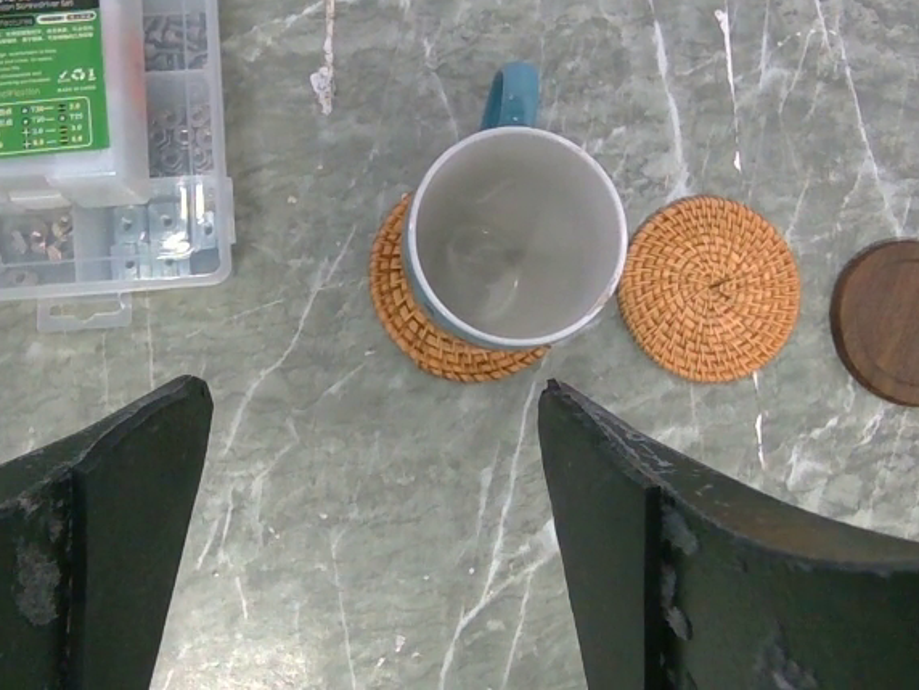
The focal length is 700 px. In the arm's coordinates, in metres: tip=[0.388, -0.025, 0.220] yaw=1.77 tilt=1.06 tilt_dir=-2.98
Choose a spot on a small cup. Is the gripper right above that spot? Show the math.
Small cup: at (518, 227)
Where the gripper would land: (356, 410)
Error right in the picture ≈ 0.076 m
Error up in the picture ≈ 0.090 m
Picture right, in the arm's axes = (cos(yaw), sin(yaw)) = (cos(1.77), sin(1.77)) = (-0.198, 0.980)
Picture up, in the arm's axes = (-sin(yaw), cos(yaw)) = (-0.980, -0.198)
Move = error right · picture right + error up · picture up = 0.076 · (-0.198, 0.980) + 0.090 · (-0.980, -0.198) = (-0.103, 0.057) m
New position = tip + move = (0.388, -0.025) + (-0.103, 0.057) = (0.285, 0.032) m
Length of the move = √((-0.103)² + 0.057²) = 0.118 m
Lined up (within 0.02 m)? 0.118 ≥ 0.02, so no
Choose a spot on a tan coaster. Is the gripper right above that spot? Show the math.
Tan coaster: at (710, 271)
Where the gripper would land: (356, 410)
Error right in the picture ≈ 0.185 m
Error up in the picture ≈ 0.075 m
Picture right, in the arm's axes = (cos(yaw), sin(yaw)) = (cos(1.77), sin(1.77)) = (-0.198, 0.980)
Picture up, in the arm's axes = (-sin(yaw), cos(yaw)) = (-0.980, -0.198)
Move = error right · picture right + error up · picture up = 0.185 · (-0.198, 0.980) + 0.075 · (-0.980, -0.198) = (-0.110, 0.166) m
New position = tip + move = (0.388, -0.025) + (-0.110, 0.166) = (0.278, 0.141) m
Length of the move = √((-0.110)² + 0.166²) = 0.199 m
Lined up (within 0.02 m)? 0.199 ≥ 0.02, so no
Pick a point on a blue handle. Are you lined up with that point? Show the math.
Blue handle: at (513, 98)
Where the gripper would land: (356, 410)
Error right in the picture ≈ 0.058 m
Error up in the picture ≈ 0.123 m
Picture right, in the arm's axes = (cos(yaw), sin(yaw)) = (cos(1.77), sin(1.77)) = (-0.198, 0.980)
Picture up, in the arm's axes = (-sin(yaw), cos(yaw)) = (-0.980, -0.198)
Move = error right · picture right + error up · picture up = 0.058 · (-0.198, 0.980) + 0.123 · (-0.980, -0.198) = (-0.132, 0.032) m
New position = tip + move = (0.388, -0.025) + (-0.132, 0.032) = (0.256, 0.007) m
Length of the move = √((-0.132)² + 0.032²) = 0.136 m
Lined up (within 0.02 m)? 0.136 ≥ 0.02, so no
